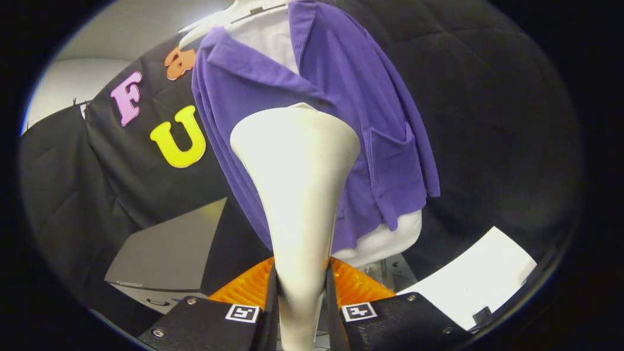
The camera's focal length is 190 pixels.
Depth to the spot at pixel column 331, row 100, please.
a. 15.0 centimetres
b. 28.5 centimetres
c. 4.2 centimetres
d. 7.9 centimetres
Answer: b
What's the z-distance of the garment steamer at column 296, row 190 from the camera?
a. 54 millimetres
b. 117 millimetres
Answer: b
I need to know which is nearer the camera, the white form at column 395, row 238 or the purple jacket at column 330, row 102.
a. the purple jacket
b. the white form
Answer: a
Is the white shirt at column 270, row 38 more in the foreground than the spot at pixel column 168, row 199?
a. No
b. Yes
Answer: b
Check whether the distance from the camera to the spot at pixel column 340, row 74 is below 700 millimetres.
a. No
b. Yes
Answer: b
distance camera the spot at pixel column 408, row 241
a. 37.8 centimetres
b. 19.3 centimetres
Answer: a
